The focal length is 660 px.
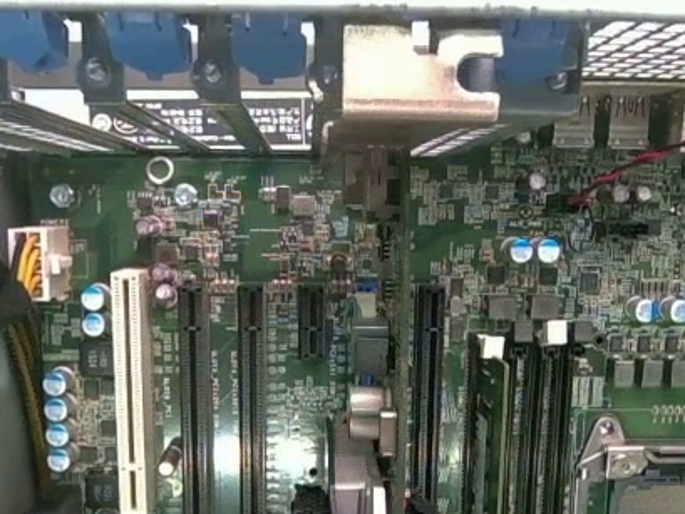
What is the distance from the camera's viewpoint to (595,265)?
0.766 ft

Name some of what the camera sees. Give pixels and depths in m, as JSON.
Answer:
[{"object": "CPU socket", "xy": [674, 509], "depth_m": 0.240}, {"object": "motherboard", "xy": [632, 318], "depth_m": 0.233}, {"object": "metal bracket", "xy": [417, 71], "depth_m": 0.114}]

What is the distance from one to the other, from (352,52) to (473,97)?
0.073 feet

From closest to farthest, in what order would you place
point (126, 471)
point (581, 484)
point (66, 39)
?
point (66, 39) < point (126, 471) < point (581, 484)

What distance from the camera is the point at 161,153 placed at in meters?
0.222

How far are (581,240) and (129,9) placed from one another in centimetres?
19.0

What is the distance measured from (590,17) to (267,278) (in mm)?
162

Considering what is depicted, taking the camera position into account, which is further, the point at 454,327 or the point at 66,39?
the point at 454,327

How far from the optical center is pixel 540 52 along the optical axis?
0.355 feet

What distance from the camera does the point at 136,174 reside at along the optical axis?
0.224 metres

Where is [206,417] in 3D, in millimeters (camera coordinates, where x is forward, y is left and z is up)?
(229, 48, -57)

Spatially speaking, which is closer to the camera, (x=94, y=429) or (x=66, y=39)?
(x=66, y=39)

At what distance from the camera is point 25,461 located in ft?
0.743

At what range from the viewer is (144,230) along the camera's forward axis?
0.219m

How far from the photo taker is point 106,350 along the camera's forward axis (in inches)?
8.75

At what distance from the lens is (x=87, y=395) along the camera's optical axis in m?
0.227

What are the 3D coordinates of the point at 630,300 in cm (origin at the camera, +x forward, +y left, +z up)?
(23.3, -10.2, -1.6)

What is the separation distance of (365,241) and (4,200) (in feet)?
0.397
